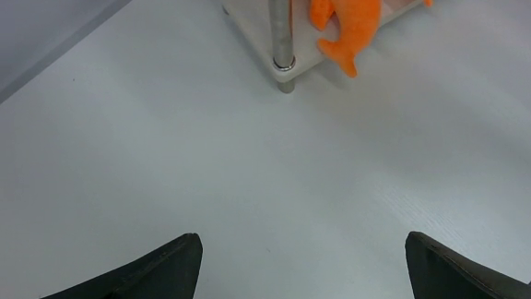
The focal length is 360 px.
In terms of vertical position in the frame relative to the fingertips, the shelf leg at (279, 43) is further up.
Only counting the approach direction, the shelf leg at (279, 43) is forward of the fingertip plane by 317 millimetres.
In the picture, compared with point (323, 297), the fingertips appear higher.
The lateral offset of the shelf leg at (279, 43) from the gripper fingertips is 27 millimetres to the left.
